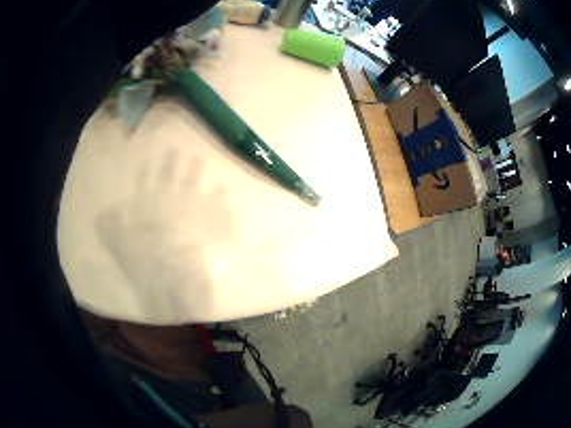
### What's the range from the camera to pixel (405,288), in mm? Answer in JSON.
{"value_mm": 1290}

### Give me the range from the camera to pixel (260,260). Measure in mm. Answer in JSON.
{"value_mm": 186}

### From where this photo was taken, how far away is pixel (314,103), in mm? Answer in JSON.
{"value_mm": 232}

### In this picture, how far from the camera is pixel (354,241), in mm? Answer in JSON.
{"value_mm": 223}

### Depth of pixel (248,60) from the viewer, in mm? Answer in JSON.
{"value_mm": 205}

### Has pixel (433,201) got more than 700mm of space between it and the camera? Answer in JSON.
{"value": false}

### Quick one: depth of pixel (380,69), in mm? Answer in JSON.
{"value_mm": 416}

